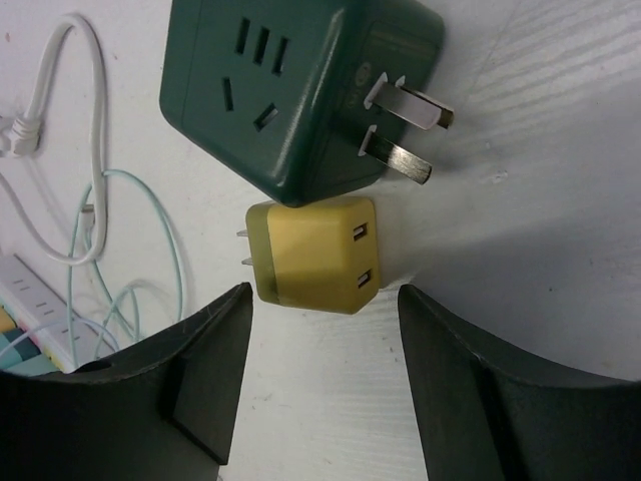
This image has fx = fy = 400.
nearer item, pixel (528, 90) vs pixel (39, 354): Pixel (528, 90)
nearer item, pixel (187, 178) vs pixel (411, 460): Pixel (411, 460)
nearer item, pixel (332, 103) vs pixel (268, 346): Pixel (332, 103)
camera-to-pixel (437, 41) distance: 11.2 centimeters
